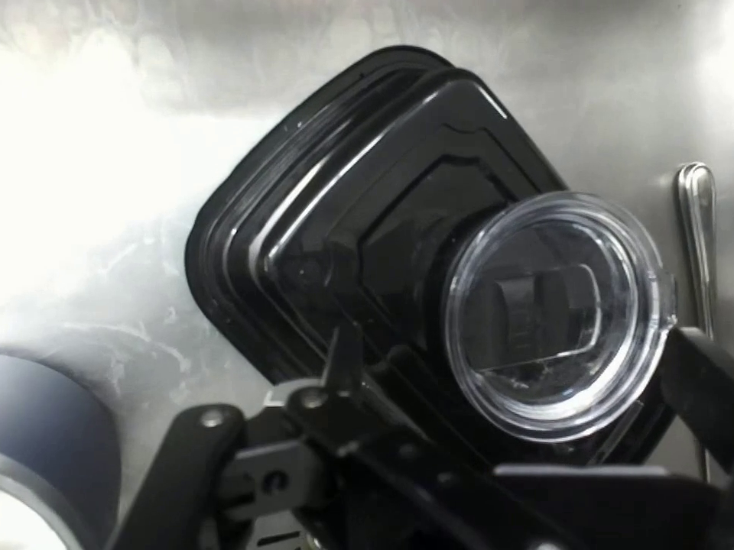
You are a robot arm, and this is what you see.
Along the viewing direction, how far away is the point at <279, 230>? The range from the camera to the point at <279, 230> is 19.4 cm.
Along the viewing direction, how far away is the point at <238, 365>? The range from the camera to the point at <238, 365> is 23.0 cm.
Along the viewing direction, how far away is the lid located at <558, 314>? The range from the camera to the lid located at <558, 314> is 20.7 cm.
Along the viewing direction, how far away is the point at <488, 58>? The range from the camera to the point at <488, 58> is 25.4 cm.
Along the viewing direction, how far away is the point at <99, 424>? The range from the camera to the point at <99, 424> is 19.4 cm.
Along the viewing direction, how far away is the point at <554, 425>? The range from the camera to the point at <554, 425> is 19.9 cm.
